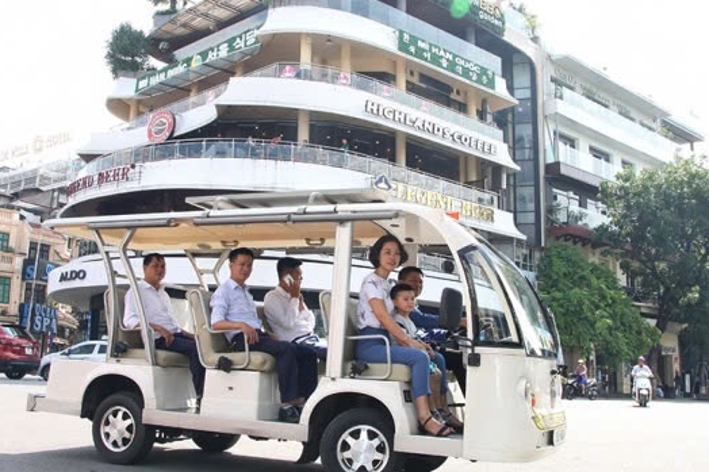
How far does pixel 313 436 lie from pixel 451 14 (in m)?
32.8

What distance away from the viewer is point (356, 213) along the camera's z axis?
6461 millimetres

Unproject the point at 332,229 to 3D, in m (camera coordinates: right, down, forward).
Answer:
(-0.20, -0.06, 7.18)

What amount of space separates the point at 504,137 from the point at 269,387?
119 feet

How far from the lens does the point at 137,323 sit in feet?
24.5

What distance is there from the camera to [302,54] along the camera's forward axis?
30795mm

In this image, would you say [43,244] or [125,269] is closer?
[125,269]

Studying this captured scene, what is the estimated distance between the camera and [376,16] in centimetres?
3171

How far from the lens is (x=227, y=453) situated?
837cm

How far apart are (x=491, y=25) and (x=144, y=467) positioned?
3415cm

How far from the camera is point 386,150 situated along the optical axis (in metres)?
33.2

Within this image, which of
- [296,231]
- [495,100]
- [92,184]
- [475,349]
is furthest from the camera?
[495,100]

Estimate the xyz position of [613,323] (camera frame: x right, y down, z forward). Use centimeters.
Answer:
(1198, 407, 3690)

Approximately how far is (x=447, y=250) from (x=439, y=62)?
27.8m

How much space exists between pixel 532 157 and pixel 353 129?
42.2 ft

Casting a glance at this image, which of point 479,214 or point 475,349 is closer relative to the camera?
point 475,349

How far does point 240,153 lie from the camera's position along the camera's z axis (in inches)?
1085

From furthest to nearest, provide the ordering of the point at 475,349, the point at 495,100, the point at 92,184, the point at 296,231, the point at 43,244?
the point at 43,244 → the point at 495,100 → the point at 92,184 → the point at 296,231 → the point at 475,349

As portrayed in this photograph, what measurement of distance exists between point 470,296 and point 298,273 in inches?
73.6

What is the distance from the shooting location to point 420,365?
612 cm

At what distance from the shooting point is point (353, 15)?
101 ft

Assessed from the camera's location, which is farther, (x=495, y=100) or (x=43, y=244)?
(x=43, y=244)

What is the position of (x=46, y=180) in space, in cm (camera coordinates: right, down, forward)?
(-2299, -414, 5845)
